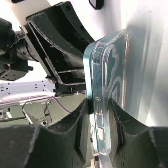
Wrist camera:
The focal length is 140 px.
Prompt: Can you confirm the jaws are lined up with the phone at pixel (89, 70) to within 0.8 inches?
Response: Nope

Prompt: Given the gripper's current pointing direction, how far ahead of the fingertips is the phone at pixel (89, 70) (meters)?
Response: 0.009 meters

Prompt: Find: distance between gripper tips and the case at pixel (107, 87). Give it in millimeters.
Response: 22 millimeters

